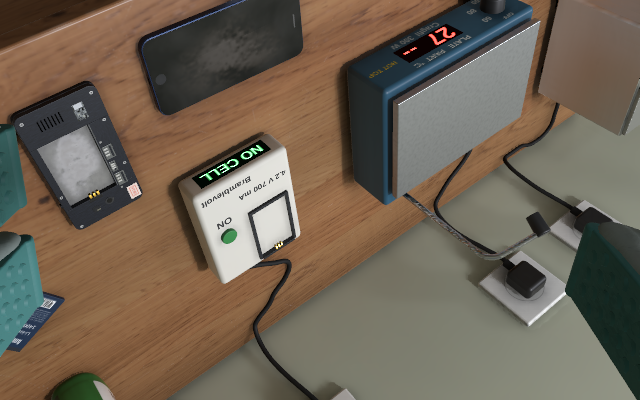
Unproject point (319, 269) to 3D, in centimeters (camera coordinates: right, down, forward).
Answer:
(-0.1, 9.0, 77.1)

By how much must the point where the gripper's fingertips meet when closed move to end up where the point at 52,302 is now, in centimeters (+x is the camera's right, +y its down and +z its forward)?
(-22.9, 8.1, 38.4)

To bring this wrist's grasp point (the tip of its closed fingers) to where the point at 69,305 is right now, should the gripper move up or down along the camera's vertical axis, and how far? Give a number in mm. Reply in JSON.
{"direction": "down", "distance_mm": 87}

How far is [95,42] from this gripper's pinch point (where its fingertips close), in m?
0.342

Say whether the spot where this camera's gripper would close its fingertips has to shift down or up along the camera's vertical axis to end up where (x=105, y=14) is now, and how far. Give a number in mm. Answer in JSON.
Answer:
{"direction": "up", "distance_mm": 135}

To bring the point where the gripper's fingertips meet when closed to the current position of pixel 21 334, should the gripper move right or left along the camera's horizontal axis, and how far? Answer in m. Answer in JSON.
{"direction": "left", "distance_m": 0.255}

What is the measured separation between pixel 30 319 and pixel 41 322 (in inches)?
0.46

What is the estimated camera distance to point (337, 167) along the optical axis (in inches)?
26.43

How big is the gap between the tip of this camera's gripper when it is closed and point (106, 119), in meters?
0.355

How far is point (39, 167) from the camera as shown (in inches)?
16.99

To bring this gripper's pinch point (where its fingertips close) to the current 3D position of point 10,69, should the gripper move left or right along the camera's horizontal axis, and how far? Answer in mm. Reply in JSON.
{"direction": "left", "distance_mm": 199}

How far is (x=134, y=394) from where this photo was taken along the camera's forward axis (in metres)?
0.674

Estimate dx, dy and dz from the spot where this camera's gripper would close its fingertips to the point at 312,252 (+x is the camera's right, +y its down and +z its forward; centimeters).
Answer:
(-0.6, 5.7, 60.6)

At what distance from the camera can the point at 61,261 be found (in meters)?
0.503

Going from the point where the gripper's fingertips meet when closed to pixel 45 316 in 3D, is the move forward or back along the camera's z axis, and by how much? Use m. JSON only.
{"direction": "forward", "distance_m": 0.388}

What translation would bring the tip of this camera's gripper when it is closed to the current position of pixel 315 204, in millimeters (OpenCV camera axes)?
(-2, -3, 553)

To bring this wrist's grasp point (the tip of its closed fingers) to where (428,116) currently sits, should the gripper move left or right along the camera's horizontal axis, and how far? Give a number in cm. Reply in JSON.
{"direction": "right", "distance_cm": 11.0}

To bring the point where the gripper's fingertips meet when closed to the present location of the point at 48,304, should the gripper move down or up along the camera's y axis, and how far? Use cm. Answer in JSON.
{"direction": "down", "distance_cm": 8.2}

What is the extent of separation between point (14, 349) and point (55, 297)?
60 millimetres

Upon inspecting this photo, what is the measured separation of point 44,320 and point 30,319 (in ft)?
0.043
